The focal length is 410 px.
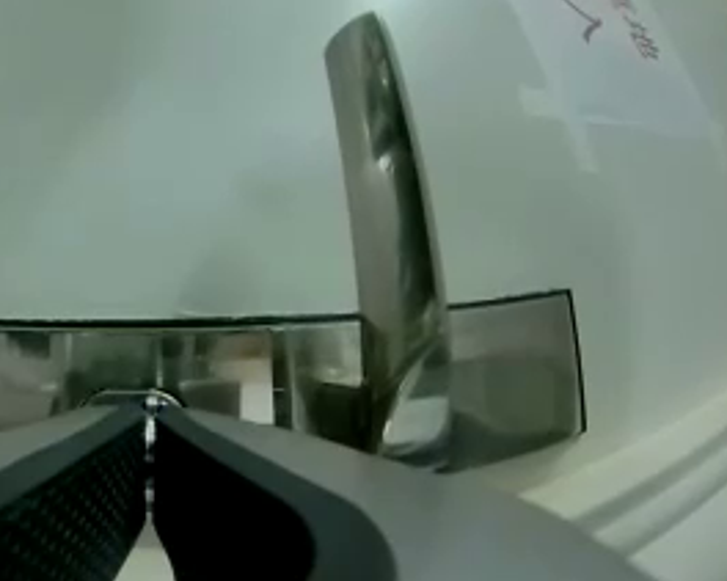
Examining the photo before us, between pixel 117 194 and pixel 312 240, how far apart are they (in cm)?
8.5

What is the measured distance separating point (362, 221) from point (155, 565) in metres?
0.13

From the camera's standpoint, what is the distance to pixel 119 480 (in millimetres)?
81

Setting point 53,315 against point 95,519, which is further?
point 53,315

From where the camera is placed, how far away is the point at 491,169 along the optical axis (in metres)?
0.23

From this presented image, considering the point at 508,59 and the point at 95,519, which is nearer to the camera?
the point at 95,519

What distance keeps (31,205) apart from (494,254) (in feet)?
0.70

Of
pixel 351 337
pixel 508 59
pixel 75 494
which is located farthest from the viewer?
pixel 508 59

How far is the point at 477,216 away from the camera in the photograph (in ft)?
0.71

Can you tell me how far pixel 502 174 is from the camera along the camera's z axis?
0.23 m

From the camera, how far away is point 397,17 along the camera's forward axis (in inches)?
8.71

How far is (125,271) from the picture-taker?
143 mm

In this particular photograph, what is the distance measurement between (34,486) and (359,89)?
0.13 meters

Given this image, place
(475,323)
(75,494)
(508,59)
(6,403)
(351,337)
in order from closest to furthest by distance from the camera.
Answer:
(75,494) < (6,403) < (351,337) < (475,323) < (508,59)

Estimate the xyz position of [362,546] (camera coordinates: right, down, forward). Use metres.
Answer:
(0.002, 0.037, 0.061)

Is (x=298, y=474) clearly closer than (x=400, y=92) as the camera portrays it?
Yes

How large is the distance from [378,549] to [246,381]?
100 mm

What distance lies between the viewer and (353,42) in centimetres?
12.0

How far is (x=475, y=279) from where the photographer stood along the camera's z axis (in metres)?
0.21

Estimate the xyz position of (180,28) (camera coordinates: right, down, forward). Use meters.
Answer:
(-0.081, -0.130, 0.166)

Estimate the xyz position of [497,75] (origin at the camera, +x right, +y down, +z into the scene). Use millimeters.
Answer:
(87, -120, 242)

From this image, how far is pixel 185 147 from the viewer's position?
16.0cm

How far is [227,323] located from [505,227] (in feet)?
0.48
